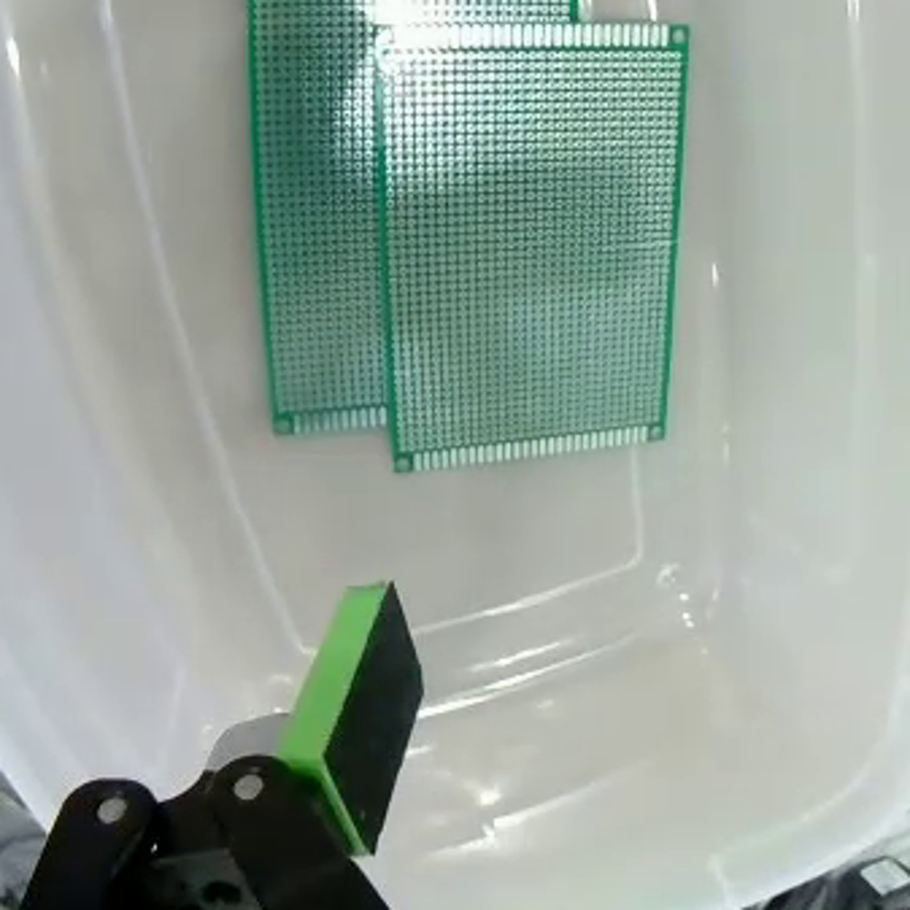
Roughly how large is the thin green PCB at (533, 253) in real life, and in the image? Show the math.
Physical size ~ 12.2 cm
Edges: (533, 25), (533, 455)
Apparent size = 455 - 25 = 430 px
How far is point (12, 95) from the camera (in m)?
0.206
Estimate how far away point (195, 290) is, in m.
0.239
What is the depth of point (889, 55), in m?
0.185
